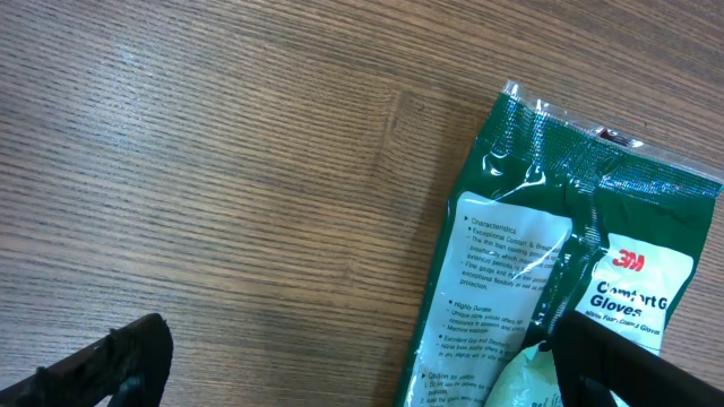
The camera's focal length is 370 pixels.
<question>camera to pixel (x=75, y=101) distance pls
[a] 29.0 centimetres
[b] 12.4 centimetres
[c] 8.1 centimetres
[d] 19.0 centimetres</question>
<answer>b</answer>
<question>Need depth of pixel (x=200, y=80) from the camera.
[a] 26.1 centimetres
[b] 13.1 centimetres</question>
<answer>b</answer>
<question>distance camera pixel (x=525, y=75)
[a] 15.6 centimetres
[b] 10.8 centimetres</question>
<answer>a</answer>
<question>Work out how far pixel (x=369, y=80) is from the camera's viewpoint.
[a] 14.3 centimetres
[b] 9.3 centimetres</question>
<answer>a</answer>
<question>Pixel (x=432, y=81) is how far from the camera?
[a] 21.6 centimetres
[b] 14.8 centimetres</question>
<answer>b</answer>
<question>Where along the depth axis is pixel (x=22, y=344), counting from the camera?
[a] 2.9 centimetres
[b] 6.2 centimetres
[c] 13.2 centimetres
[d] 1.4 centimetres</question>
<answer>c</answer>
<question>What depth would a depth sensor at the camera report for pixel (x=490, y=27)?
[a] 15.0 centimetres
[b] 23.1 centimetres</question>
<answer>a</answer>
